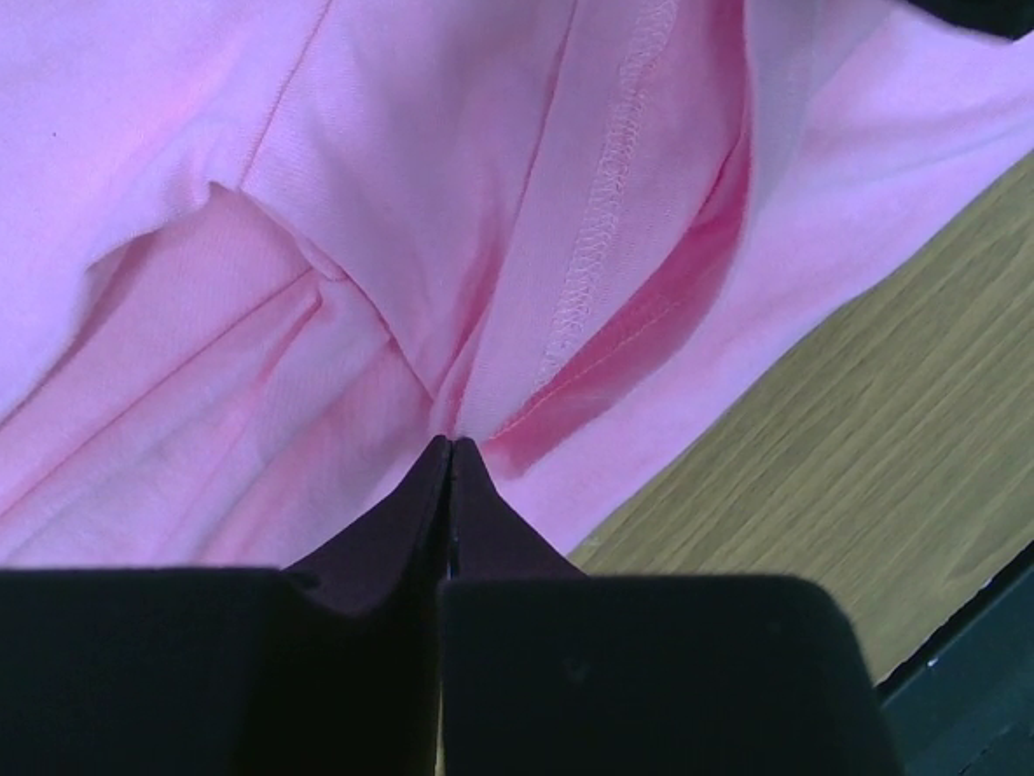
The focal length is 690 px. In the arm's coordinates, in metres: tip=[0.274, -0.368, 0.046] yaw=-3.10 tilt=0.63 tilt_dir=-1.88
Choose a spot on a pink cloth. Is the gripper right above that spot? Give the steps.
Pink cloth: at (278, 208)
Where the gripper would land: (438, 428)
Offset right in the picture ≈ -0.032 m
Offset up in the picture ≈ 0.052 m
Picture right, in the arm's axes = (cos(yaw), sin(yaw)) = (cos(-3.10), sin(-3.10)) = (-0.999, -0.042)
Picture up, in the arm's axes = (-sin(yaw), cos(yaw)) = (0.042, -0.999)
Move = offset right × picture right + offset up × picture up = -0.032 × (-0.999, -0.042) + 0.052 × (0.042, -0.999) = (0.034, -0.051) m
Target = tip + move = (0.274, -0.368) + (0.034, -0.051) = (0.308, -0.419) m
Distance to move = √(0.034² + (-0.051)²) = 0.061 m
Lined up (within 0.02 m)? 0.061 ≥ 0.02, so no
